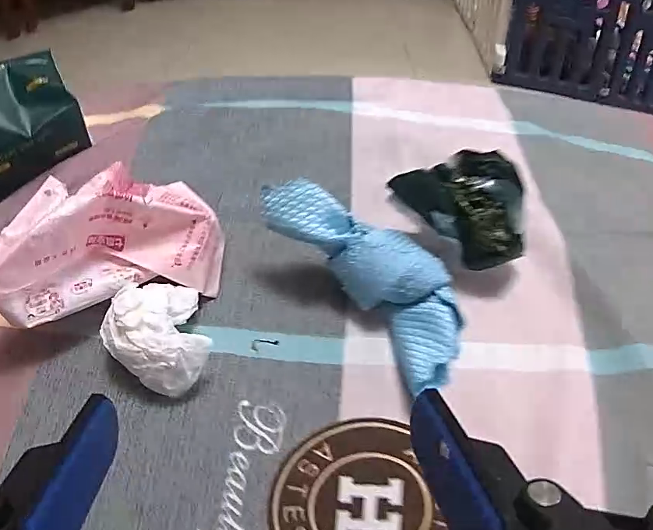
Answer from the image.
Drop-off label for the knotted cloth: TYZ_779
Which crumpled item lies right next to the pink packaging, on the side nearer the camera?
The white tissue wad
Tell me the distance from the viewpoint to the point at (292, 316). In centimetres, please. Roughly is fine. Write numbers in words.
twenty-four centimetres
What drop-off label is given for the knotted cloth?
TYZ_779
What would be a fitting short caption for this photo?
Gripper over scattered wrappers and cloth
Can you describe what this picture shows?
A gripper with two blue-and-black fingers reaches over a grey and pink patterned fabric surface holding a knotted blue cloth, a white crumpled tissue, pink packaging and dark green wrapping.
